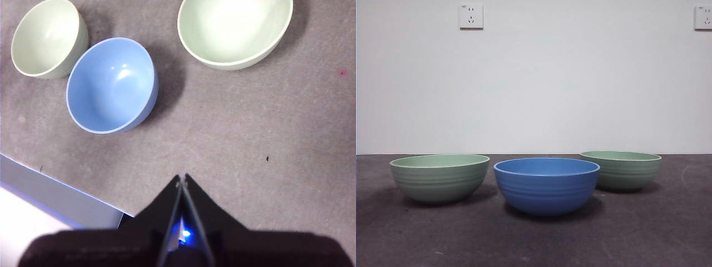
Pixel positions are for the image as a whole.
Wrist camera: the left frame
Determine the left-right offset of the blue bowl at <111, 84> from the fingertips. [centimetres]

Around 11.1 centimetres left.

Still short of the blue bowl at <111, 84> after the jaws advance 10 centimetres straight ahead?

yes

